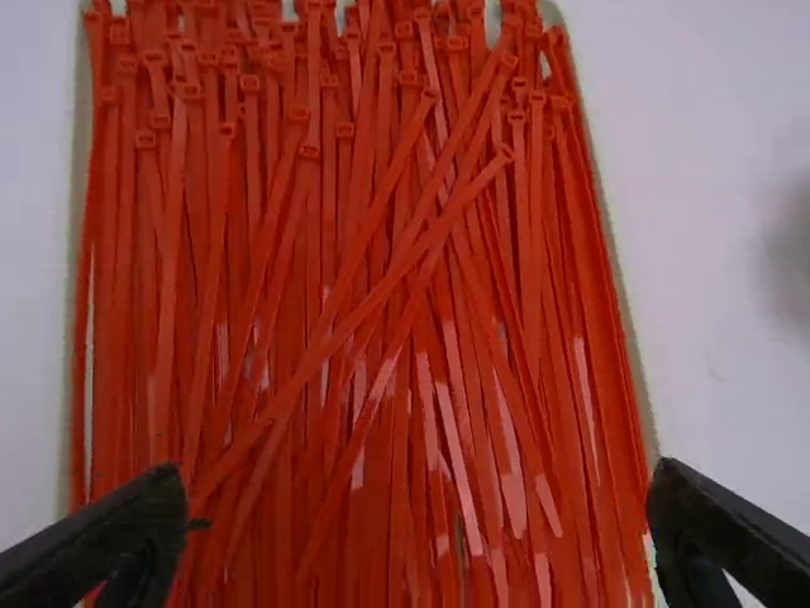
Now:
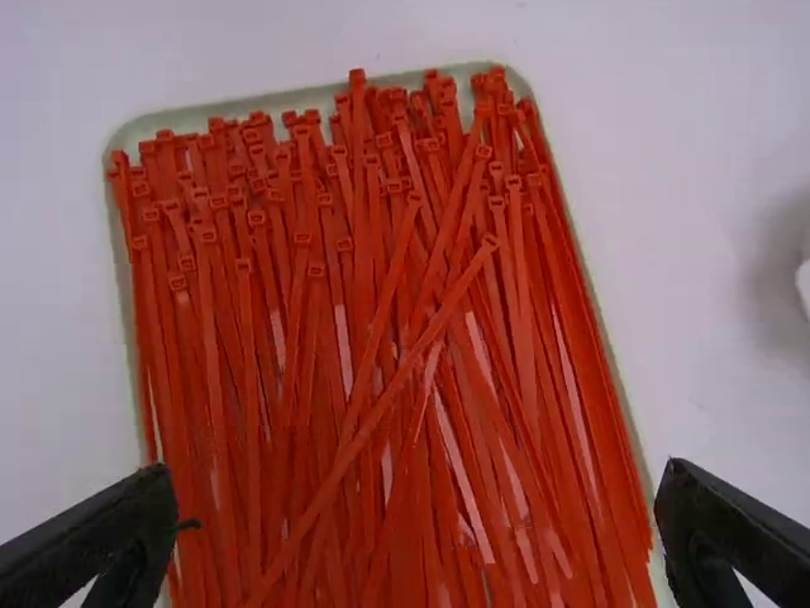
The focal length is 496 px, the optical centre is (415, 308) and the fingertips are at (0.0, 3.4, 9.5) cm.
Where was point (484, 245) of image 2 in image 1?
[498, 156]
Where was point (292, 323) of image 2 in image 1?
[273, 202]
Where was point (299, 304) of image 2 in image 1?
[284, 183]
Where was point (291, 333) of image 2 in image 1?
[270, 213]
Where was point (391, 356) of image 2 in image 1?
[382, 256]
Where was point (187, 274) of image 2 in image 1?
[159, 132]
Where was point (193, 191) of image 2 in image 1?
[180, 46]
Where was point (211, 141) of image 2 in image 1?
[211, 4]
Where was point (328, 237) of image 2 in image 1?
[327, 119]
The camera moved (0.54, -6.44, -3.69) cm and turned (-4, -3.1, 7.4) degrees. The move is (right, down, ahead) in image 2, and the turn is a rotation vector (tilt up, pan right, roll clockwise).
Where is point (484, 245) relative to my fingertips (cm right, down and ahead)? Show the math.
Match in image 1: (498, 156)
Lens distortion: small
Corrected for the turn = (498, 156) rotated by (4, 3.1, -7.4) degrees = (505, 104)
Parallax in y = 104 − 245 = -141 px
Pixels from centre = 104 − 308 = -204 px
Depth = (focal length × move down − pixels from centre × move ahead) / parallax = (496 × (-6.44) − (-204) × (-3.69)) / (-141) = (-3194.24 − 752.76) / (-141) = -3947 / (-141) = 28.0 cm
Right of the camera = (x − centre x) × depth / focal length = (484 − 415) × 28.0 / 496 = 3.9 cm
Down from the camera = (y − centre y) × depth / focal length = (245 − 308) × 28.0 / 496 = -3.6 cm
From the fingertips = (right, down, depth) − fingertips = (3.9, -3.6, 28.0) − (0.0, 3.4, 9.5) = (3.9, -7.0, 18.5) cm
Between the fingers? no
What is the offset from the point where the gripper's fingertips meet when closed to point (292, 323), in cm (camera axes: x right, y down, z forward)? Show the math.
Match in image 1: (273, 202)
Lens distortion: small
Corrected for the turn = (273, 202) rotated by (4, 3.1, -7.4) degrees = (285, 185)
Parallax in y = 185 − 323 = -138 px
Pixels from centre = 185 − 308 = -123 px
Depth = (focal length × move down − pixels from centre × move ahead) / parallax = (496 × (-6.44) − (-123) × (-3.69)) / (-138) = (-3194.24 − 453.87) / (-138) = -3648.11 / (-138) = 26.4 cm
Right of the camera = (x − centre x) × depth / focal length = (292 − 415) × 26.4 / 496 = -6.5 cm
Down from the camera = (y − centre y) × depth / focal length = (323 − 308) × 26.4 / 496 = 0.8 cm
From the fingertips = (right, down, depth) − fingertips = (-6.5, 0.8, 26.4) − (0.0, 3.4, 9.5) = (-6.5, -2.6, 16.9) cm
Between the fingers? no
